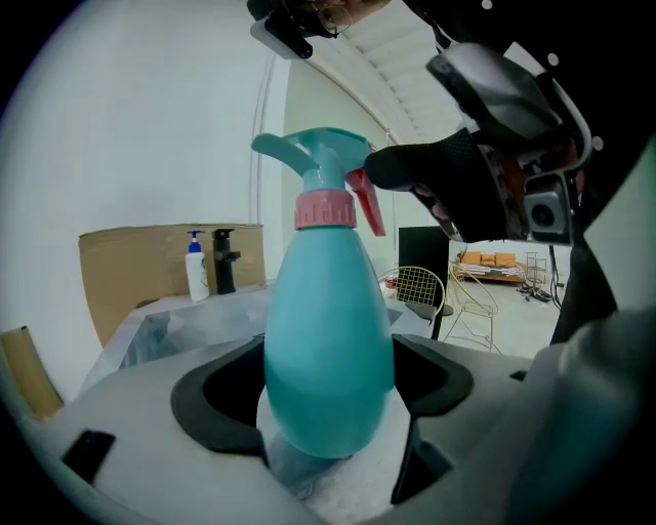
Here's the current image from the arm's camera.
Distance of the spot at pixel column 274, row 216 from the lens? 608 mm.
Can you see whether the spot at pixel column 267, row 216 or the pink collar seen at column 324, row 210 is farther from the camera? The spot at pixel column 267, row 216.
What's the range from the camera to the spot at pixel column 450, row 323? 1426 mm.
